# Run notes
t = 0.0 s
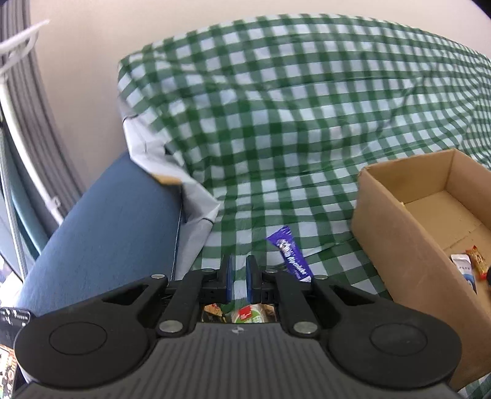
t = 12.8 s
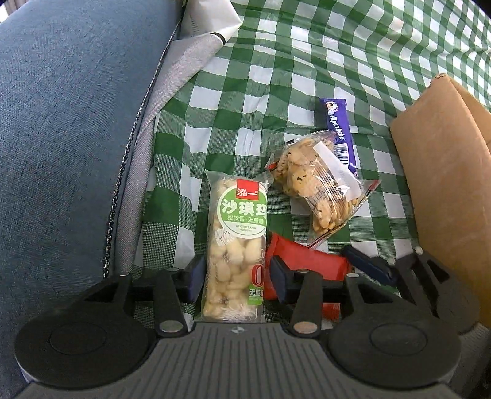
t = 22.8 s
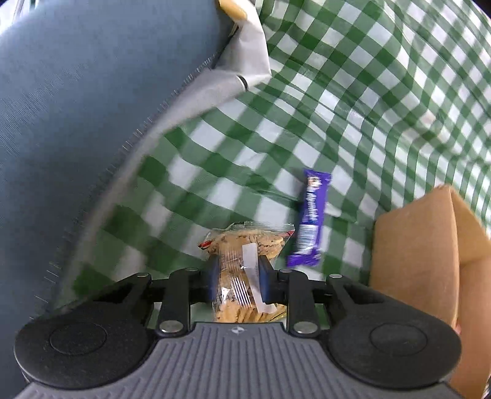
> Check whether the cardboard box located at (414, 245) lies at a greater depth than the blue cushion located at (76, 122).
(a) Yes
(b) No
(a) Yes
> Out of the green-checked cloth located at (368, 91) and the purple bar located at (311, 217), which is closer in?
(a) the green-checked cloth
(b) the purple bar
(b) the purple bar
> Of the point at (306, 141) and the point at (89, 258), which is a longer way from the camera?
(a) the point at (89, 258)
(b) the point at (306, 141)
(b) the point at (306, 141)
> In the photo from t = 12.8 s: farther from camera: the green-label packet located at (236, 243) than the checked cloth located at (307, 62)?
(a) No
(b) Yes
(a) No
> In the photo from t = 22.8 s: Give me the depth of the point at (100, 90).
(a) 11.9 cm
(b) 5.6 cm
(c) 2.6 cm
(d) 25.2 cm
(a) 11.9 cm
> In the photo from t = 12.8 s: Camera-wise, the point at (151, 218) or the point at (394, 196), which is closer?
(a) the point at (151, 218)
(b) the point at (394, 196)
(a) the point at (151, 218)
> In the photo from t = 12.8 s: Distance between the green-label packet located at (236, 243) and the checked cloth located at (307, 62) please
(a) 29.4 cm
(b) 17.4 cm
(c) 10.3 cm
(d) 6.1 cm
(a) 29.4 cm
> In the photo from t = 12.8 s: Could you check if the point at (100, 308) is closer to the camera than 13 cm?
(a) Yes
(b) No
(a) Yes
